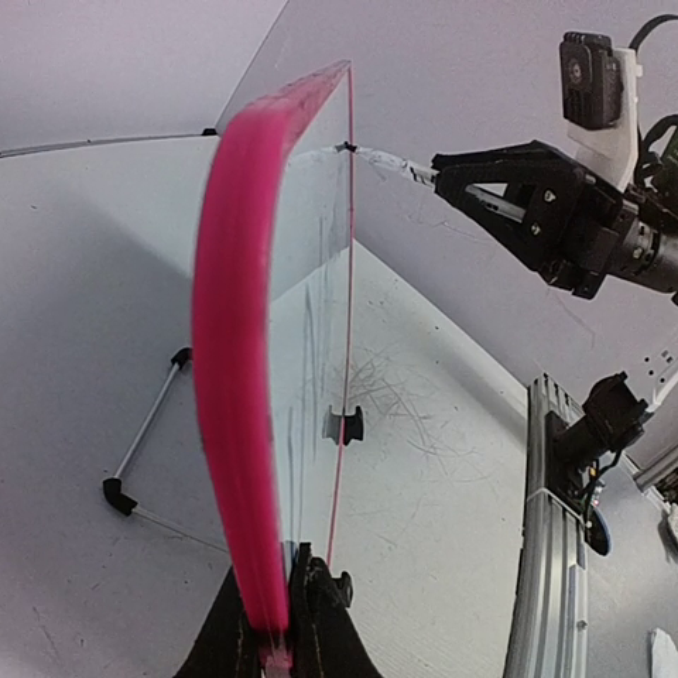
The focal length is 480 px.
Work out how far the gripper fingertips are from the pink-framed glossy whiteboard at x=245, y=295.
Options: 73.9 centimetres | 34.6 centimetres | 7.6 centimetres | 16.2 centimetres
7.6 centimetres
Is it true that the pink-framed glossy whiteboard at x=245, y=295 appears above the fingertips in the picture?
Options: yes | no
yes
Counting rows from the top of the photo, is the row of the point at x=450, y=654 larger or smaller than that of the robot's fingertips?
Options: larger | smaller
larger
